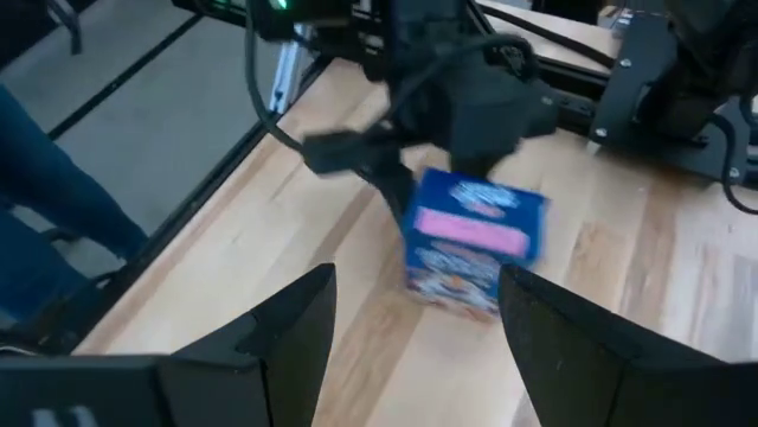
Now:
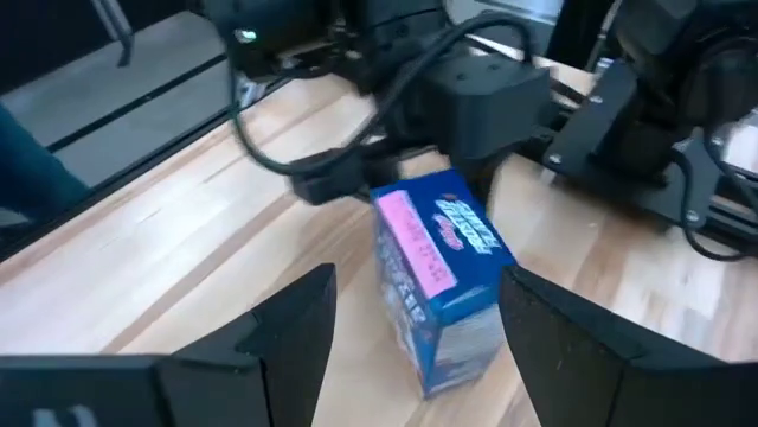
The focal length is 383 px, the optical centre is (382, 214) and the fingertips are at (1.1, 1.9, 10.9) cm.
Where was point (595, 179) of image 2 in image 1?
[638, 147]
